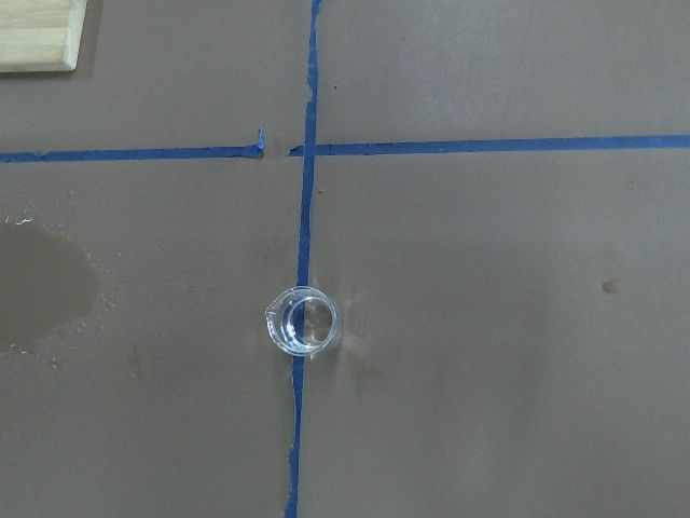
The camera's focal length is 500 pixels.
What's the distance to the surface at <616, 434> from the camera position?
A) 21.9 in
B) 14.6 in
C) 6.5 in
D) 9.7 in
B

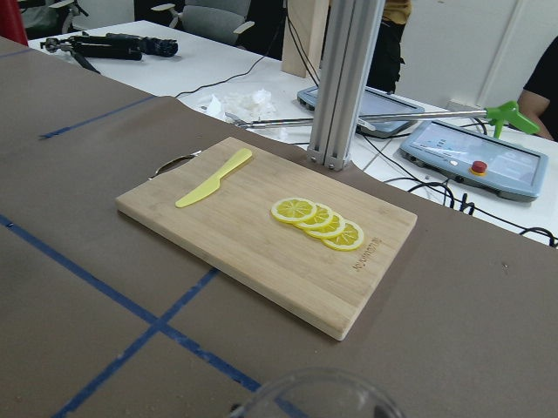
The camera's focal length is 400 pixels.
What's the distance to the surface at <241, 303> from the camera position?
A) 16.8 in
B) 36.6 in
A

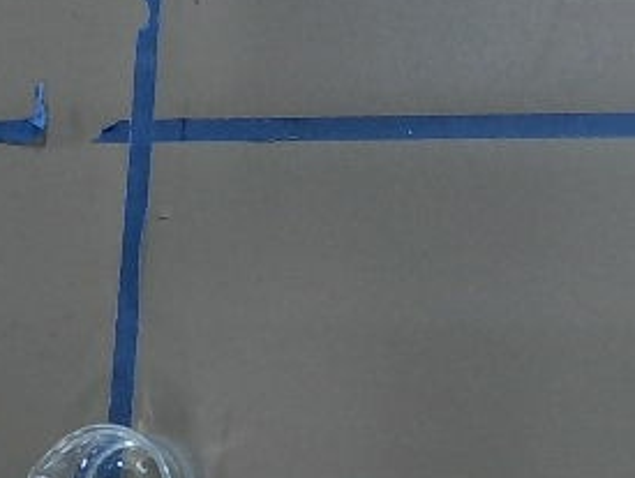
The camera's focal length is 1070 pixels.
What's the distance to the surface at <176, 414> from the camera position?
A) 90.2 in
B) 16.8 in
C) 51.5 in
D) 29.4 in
B

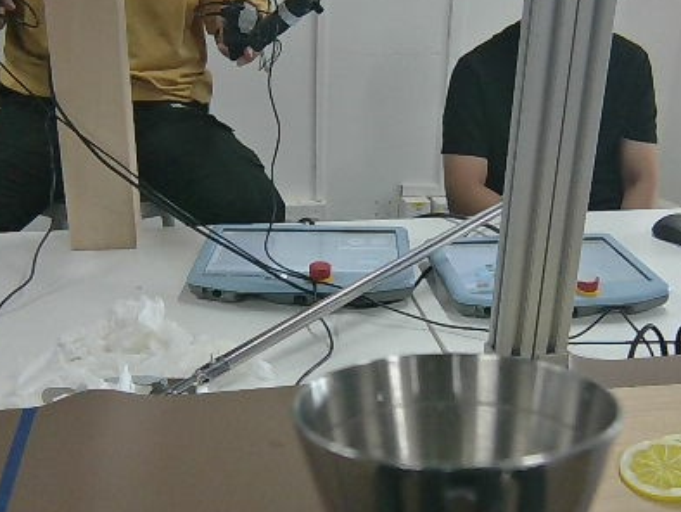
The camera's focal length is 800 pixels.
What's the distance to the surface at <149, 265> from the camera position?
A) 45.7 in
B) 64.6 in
A

